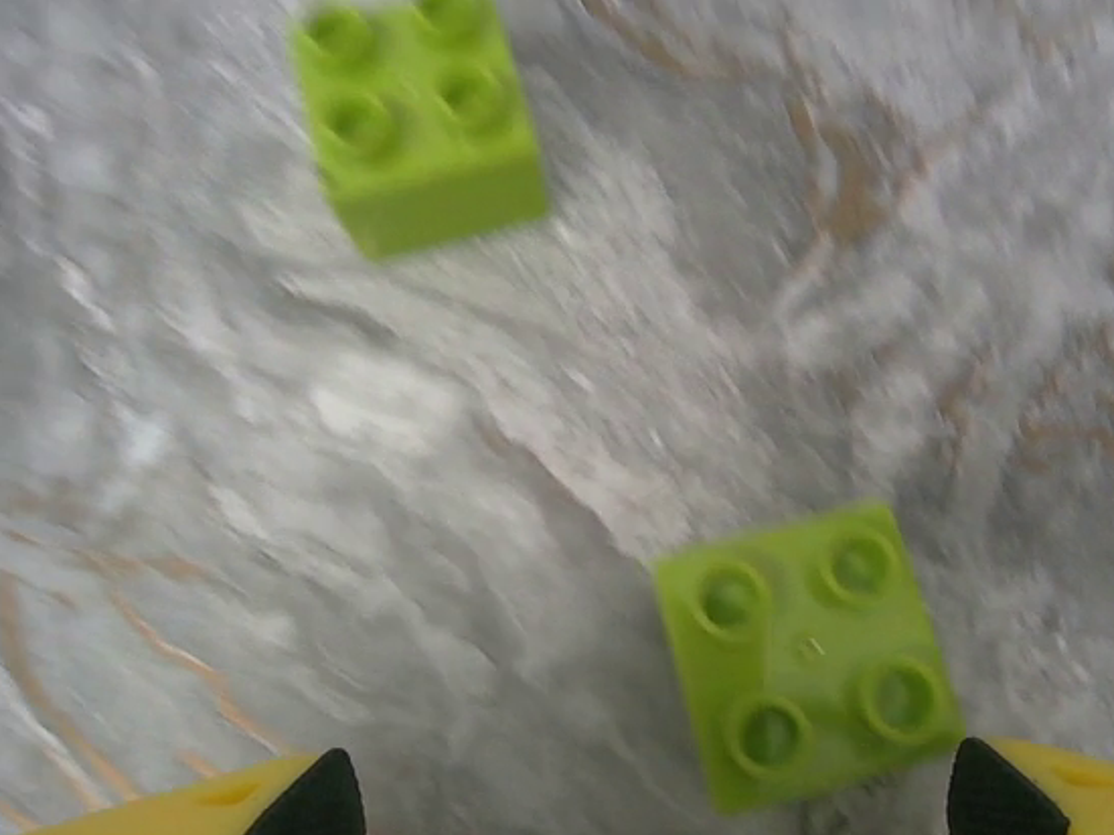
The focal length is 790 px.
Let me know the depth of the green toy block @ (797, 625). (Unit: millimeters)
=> 97
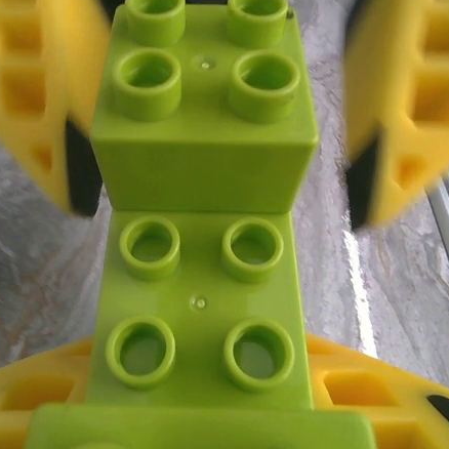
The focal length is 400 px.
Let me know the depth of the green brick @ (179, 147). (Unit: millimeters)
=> 56
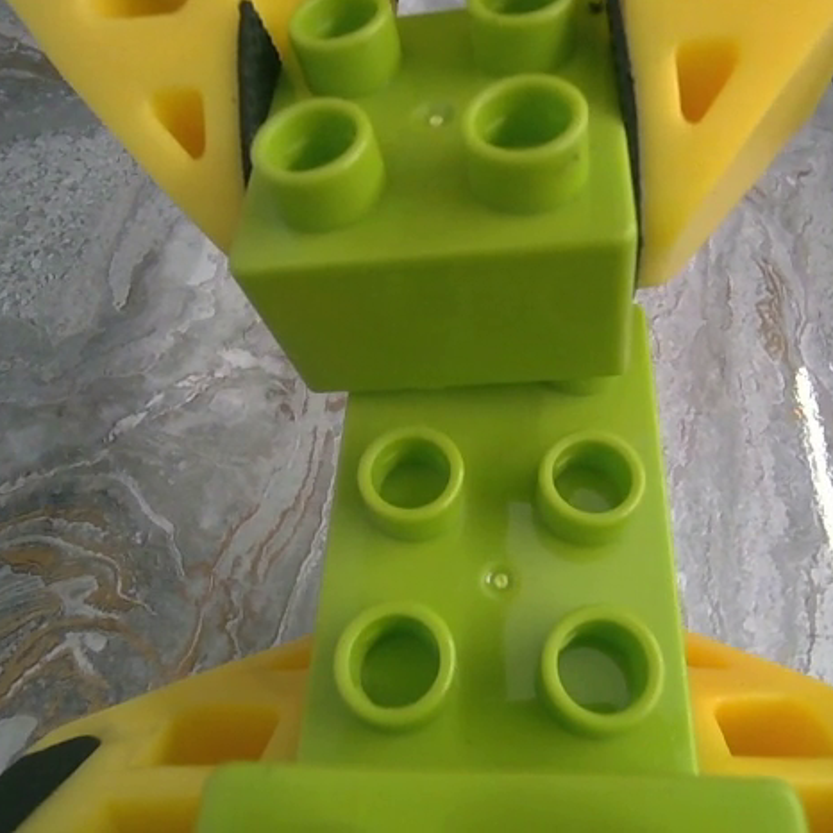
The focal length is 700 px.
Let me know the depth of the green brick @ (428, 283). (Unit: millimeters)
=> 55
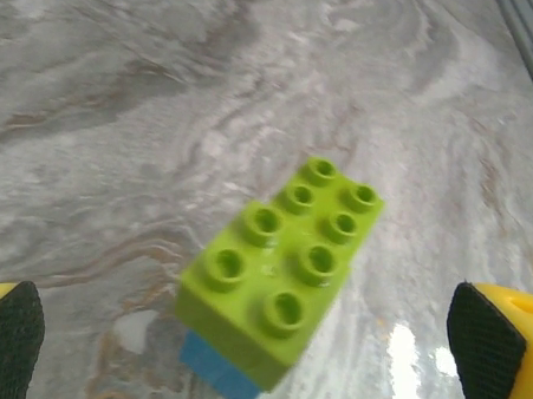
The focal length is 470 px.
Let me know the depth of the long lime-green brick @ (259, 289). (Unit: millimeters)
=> 106
